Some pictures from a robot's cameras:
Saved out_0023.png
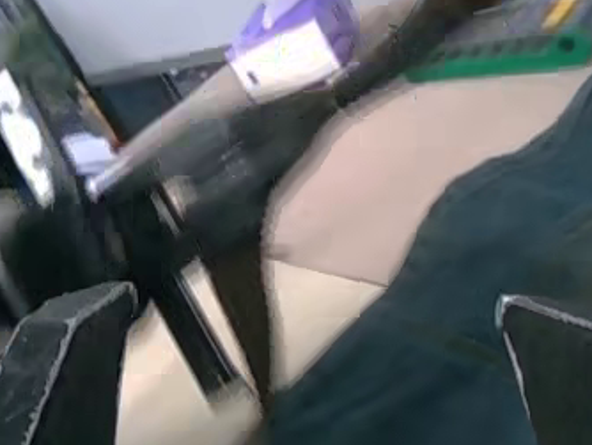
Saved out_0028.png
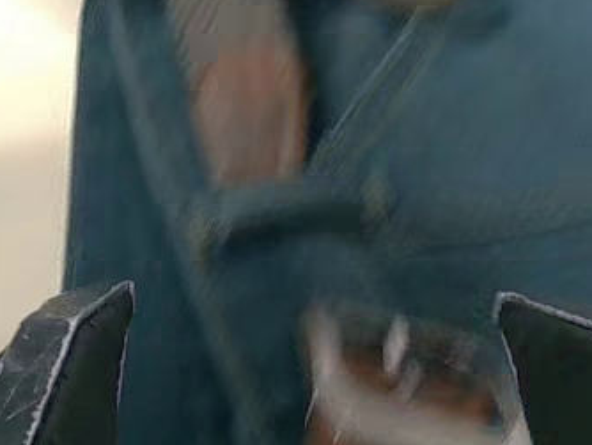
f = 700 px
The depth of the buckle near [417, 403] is 13.6 centimetres.
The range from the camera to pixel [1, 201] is 19.7 centimetres.
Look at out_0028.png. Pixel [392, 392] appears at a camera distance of 13.7 centimetres.
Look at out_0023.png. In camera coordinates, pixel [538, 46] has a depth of 47.1 centimetres.
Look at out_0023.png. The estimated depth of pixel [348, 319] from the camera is 35.1 centimetres.
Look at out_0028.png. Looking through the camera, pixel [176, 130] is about 20.8 centimetres away.
